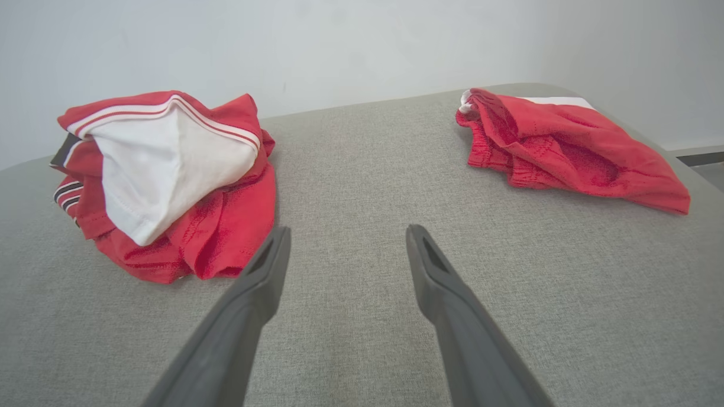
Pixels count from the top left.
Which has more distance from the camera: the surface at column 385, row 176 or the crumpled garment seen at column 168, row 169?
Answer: The surface at column 385, row 176.
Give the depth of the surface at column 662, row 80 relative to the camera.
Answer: 0.599 metres.
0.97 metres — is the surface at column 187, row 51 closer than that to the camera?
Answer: Yes.
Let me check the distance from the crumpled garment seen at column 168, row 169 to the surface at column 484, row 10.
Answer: 0.579 metres.
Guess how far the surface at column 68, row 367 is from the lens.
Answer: 0.182 metres.
